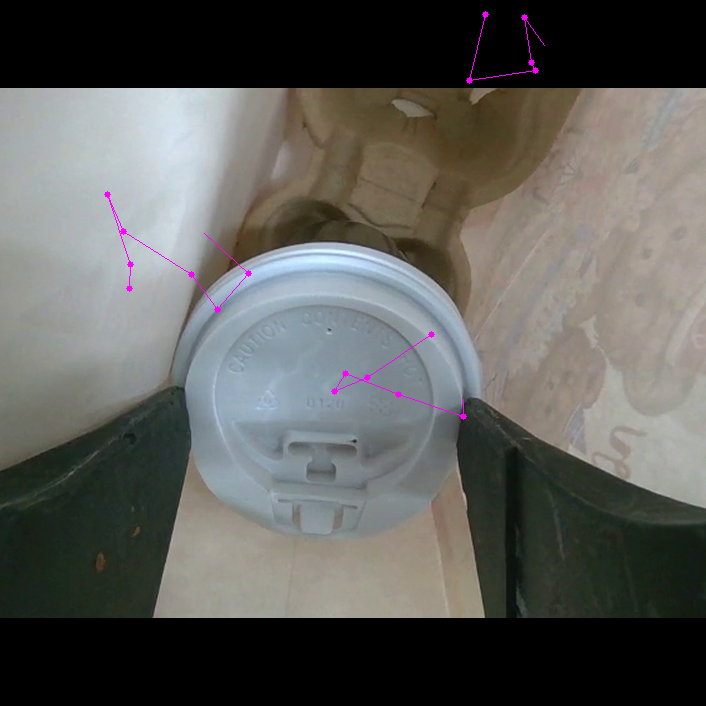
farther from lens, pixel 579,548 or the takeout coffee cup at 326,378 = takeout coffee cup at 326,378
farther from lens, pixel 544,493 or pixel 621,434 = pixel 621,434
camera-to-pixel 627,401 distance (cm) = 17.8
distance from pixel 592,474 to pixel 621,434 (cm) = 10.6
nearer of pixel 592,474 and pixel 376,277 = pixel 592,474
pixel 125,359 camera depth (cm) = 12.1
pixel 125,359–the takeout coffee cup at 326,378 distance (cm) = 4.9
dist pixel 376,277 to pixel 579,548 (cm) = 7.8
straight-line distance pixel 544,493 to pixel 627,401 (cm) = 11.3
